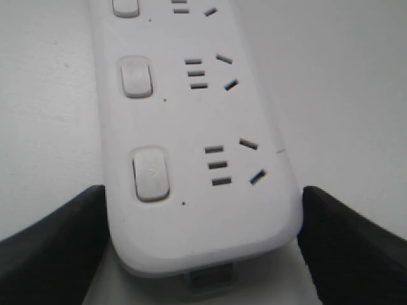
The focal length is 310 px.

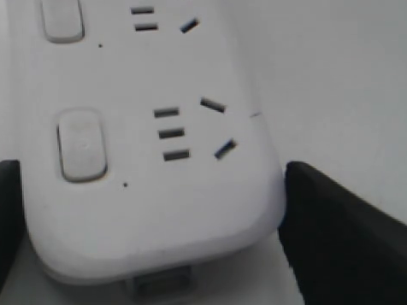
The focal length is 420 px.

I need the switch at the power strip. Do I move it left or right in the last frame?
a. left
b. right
b

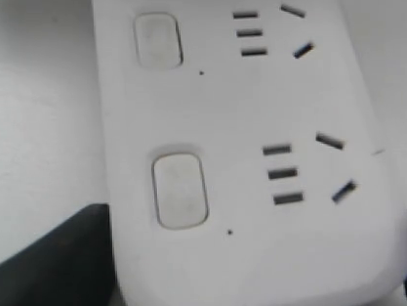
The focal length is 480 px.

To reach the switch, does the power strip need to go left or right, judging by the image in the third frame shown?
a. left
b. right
a

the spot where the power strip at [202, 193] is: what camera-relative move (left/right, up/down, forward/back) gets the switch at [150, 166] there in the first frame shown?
0.018 m right; 0.009 m down; 0.001 m back

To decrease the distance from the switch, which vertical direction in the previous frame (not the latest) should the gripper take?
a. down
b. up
b

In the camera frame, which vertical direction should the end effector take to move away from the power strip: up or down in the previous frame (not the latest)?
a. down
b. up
a

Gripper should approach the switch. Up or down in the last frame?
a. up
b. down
a

